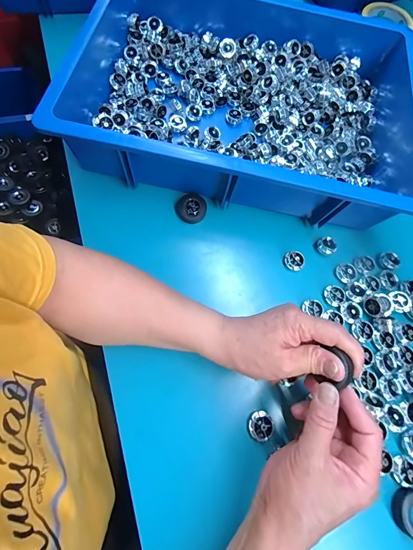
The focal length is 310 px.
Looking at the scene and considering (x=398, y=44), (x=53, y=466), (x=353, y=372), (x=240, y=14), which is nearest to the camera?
(x=53, y=466)

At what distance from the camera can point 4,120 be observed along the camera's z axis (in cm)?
61.1

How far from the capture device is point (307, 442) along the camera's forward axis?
285 mm

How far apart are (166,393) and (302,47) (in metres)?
0.536

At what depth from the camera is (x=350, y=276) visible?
1.341 feet

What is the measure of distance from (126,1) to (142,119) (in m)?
0.219

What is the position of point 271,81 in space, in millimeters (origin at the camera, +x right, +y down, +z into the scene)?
(99, -297, 421)

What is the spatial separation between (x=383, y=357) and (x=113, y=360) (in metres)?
0.313

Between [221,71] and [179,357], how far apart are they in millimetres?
425

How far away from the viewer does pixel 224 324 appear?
324 millimetres

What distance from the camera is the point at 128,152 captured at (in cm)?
31.7

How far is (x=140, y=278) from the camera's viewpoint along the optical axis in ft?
1.094

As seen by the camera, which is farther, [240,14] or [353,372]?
[240,14]

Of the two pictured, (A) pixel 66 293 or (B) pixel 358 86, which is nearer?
(A) pixel 66 293

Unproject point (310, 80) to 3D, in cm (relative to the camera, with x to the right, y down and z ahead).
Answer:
(16.3, -30.8, 43.4)

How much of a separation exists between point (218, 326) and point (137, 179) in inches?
8.69

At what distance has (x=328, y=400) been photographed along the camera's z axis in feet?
0.959

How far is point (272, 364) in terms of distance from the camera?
0.295m

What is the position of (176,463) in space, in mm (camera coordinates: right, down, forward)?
(-32, 194, 392)

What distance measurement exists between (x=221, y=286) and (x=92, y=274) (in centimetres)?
15.5

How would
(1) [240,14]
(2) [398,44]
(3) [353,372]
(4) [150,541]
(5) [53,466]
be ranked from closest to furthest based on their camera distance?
(5) [53,466]
(3) [353,372]
(4) [150,541]
(2) [398,44]
(1) [240,14]

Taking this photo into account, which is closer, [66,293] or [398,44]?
[66,293]

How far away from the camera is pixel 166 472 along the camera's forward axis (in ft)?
1.276
